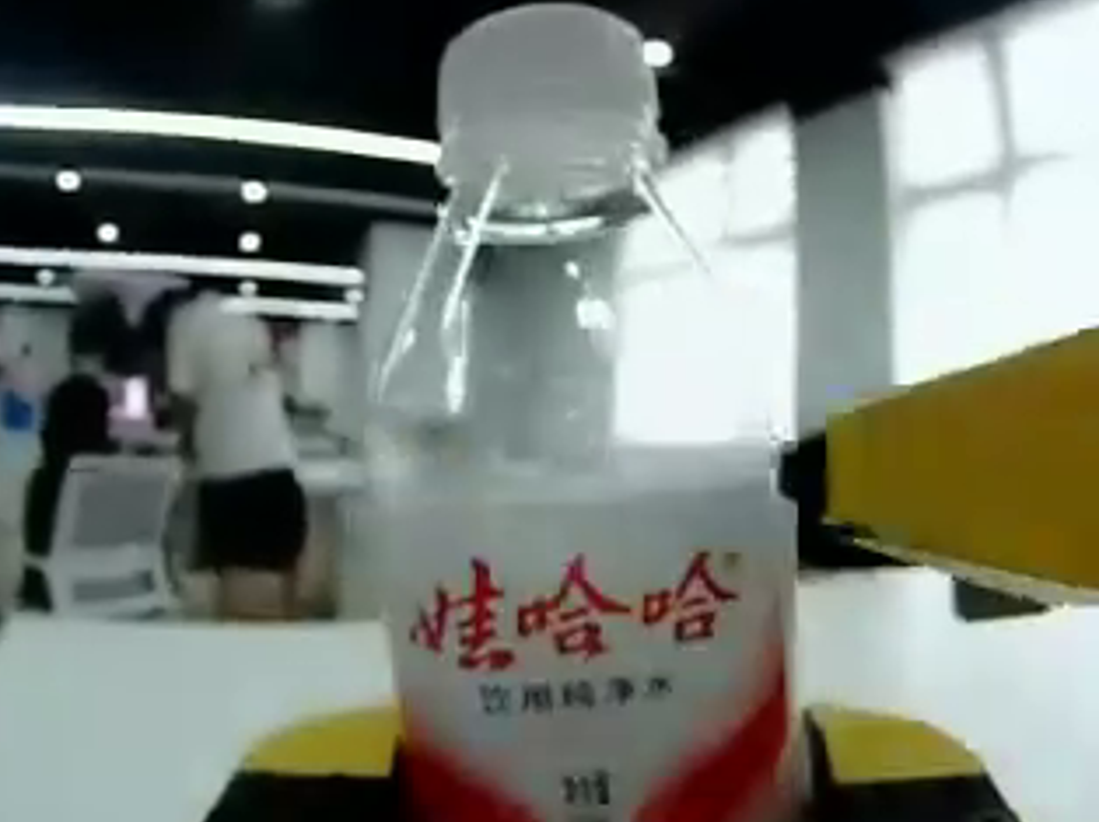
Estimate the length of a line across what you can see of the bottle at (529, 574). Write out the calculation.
True size ≈ 4.6 cm
Edges: (387, 588), (791, 549)
Size in pixels = √((791 − 387)² + (588 − 549)²) = 406 px
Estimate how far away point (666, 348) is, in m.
0.085
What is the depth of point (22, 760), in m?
0.448
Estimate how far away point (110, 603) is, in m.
1.856
